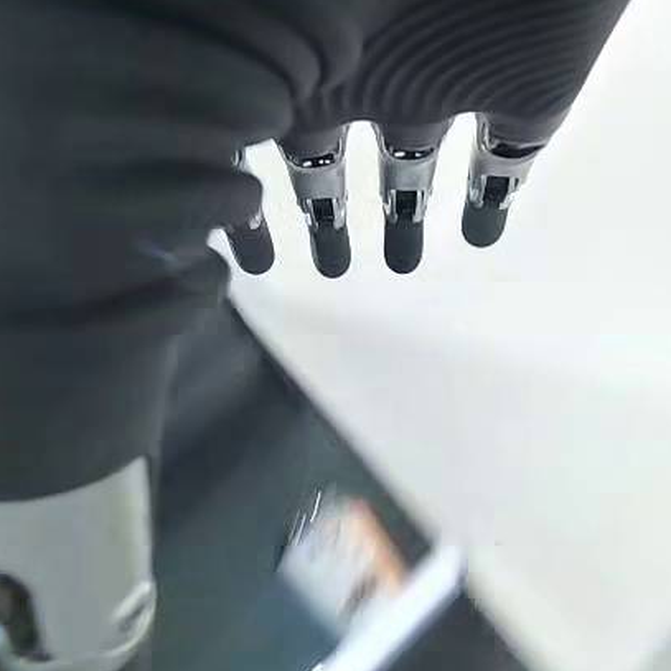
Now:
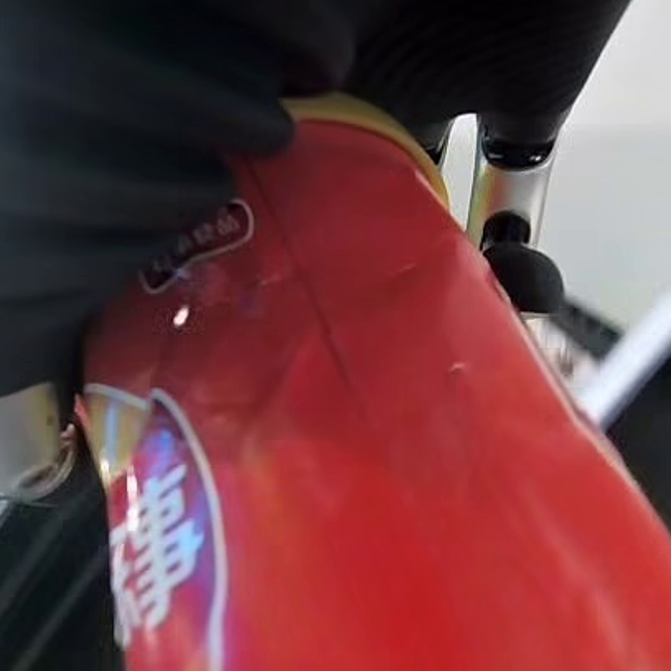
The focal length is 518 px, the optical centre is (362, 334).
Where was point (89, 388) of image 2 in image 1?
out of view
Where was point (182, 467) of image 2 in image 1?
out of view
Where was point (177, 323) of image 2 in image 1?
out of view
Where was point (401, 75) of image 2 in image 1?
on the gripper
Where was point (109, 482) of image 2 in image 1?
out of view
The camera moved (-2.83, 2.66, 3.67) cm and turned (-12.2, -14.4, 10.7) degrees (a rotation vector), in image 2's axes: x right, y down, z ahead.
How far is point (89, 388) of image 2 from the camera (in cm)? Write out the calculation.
Match in image 1: out of view, so can't triangulate
Depth ≈ 7.3 cm
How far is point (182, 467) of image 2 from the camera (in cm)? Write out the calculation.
Match in image 1: out of view, so can't triangulate
Depth ≈ 6.4 cm
